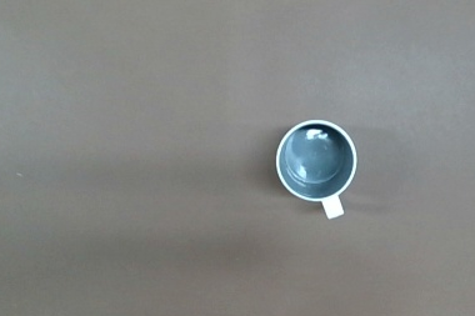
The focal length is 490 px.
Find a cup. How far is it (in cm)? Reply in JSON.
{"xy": [315, 156], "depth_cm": 58.2}
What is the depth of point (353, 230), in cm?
60.1
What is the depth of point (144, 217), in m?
0.600
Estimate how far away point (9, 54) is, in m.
0.567
